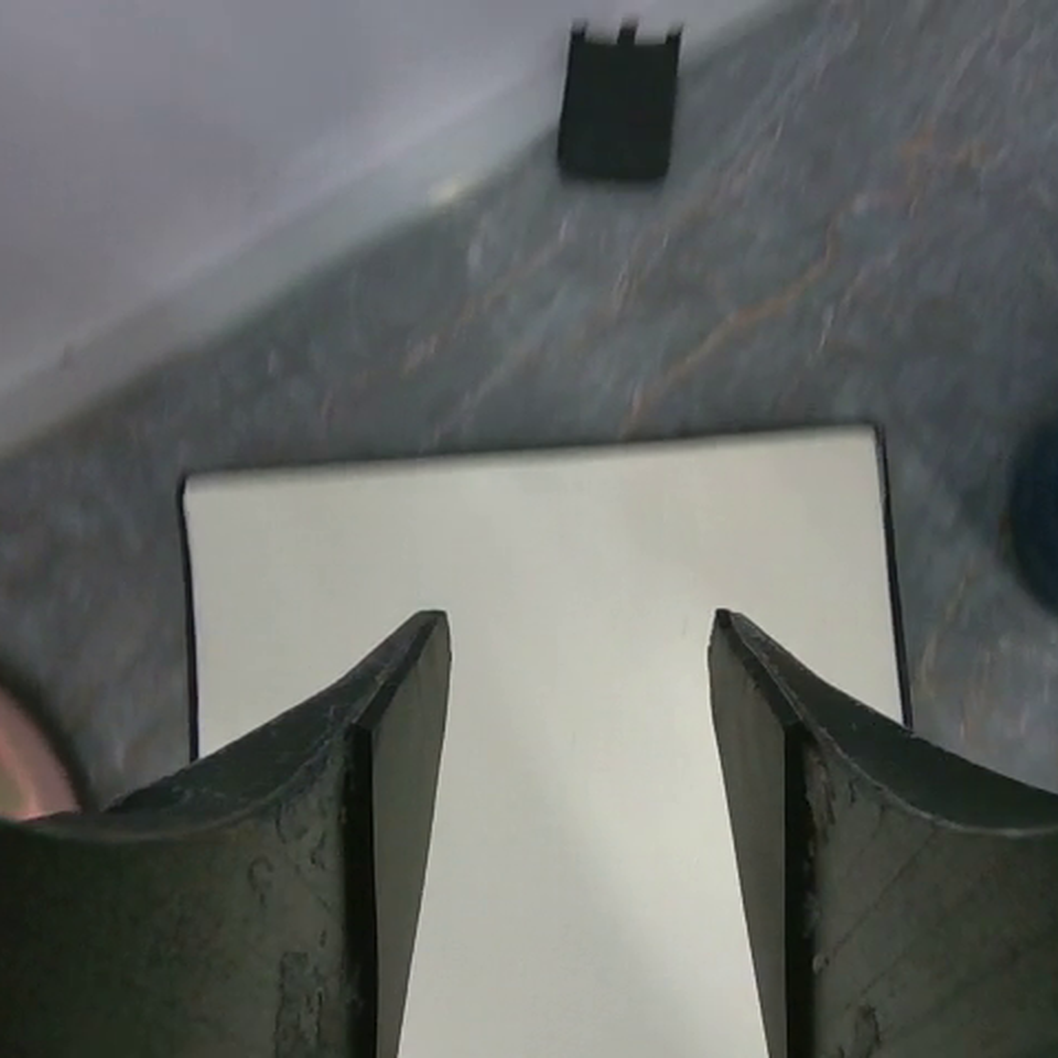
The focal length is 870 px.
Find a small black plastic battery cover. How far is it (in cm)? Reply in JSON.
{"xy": [620, 89], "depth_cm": 29.8}
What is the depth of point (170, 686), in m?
0.284
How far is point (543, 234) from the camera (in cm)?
29.7
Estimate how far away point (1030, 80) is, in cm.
29.0
